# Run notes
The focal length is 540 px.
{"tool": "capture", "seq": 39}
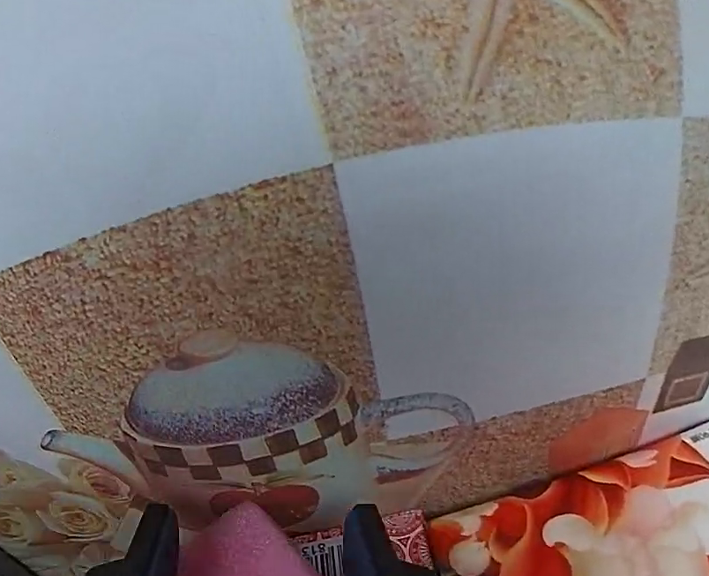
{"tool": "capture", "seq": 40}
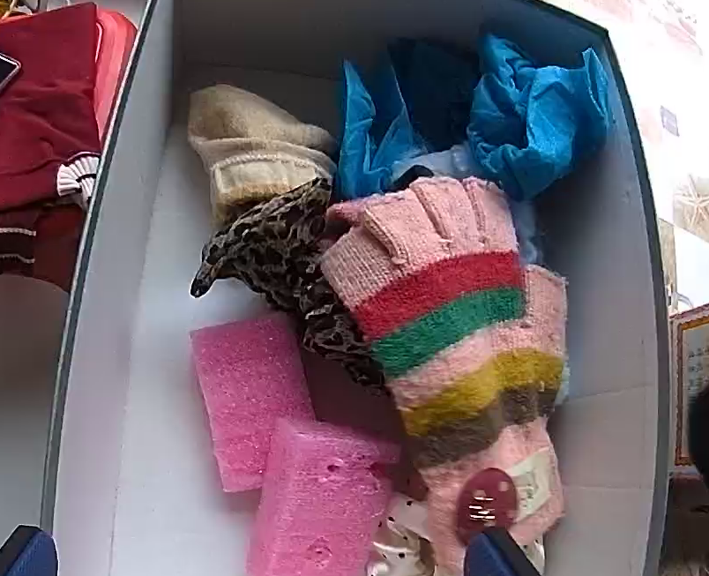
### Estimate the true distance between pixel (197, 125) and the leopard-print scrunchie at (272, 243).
88 millimetres

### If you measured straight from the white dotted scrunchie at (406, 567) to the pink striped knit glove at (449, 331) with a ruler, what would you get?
102 millimetres

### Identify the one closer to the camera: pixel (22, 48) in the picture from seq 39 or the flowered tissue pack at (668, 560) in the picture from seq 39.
Pixel (22, 48) in the picture from seq 39

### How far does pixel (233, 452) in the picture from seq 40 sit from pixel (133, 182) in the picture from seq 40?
115 millimetres

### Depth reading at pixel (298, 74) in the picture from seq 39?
71 millimetres

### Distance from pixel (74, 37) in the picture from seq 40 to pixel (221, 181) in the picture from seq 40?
492 millimetres

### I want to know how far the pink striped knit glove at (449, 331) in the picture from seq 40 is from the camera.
187 millimetres

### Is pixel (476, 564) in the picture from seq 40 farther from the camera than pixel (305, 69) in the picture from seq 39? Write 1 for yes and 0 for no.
1

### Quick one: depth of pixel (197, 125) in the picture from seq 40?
240 millimetres

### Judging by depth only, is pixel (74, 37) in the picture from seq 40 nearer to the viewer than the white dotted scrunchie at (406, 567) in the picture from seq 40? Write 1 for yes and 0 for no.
0

